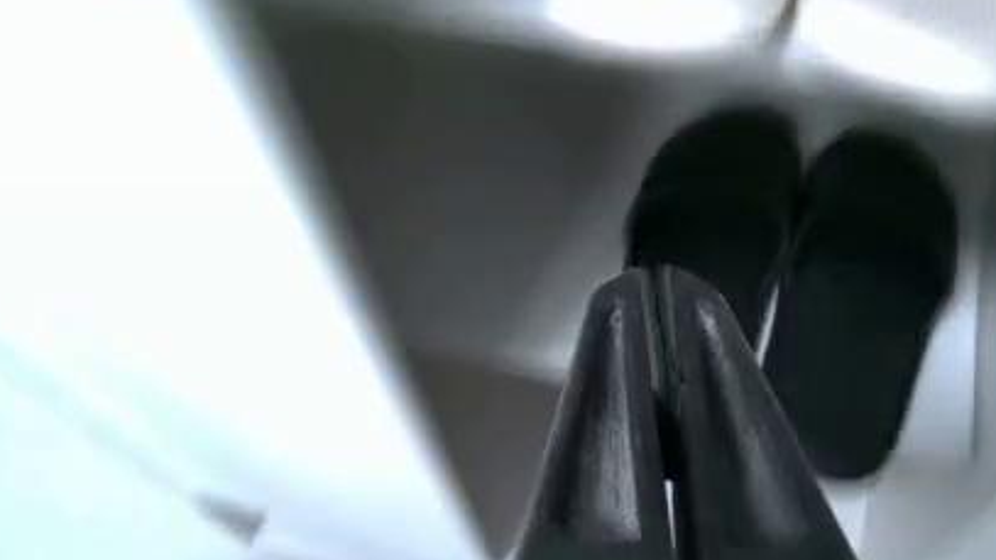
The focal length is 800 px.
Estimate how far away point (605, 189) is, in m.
0.525
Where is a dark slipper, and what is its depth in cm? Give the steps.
Position in the image: (872, 267)
Endpoints: (782, 290), (933, 323)
Size in the image = √((933 − 782)² + (323 − 290)²) = 155 px
Real size ≈ 8.1 cm
Distance from the camera = focal length × real size ÷ size in the image = 800 × 8.1 ÷ 155 = 41.8 cm
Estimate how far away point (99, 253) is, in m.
0.345
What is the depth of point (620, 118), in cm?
54.7
